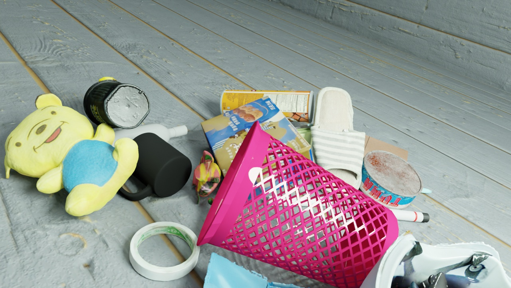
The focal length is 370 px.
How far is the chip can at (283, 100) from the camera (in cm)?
88.2
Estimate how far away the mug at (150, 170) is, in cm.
60.9
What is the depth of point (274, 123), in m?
0.662
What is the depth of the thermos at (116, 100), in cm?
66.5
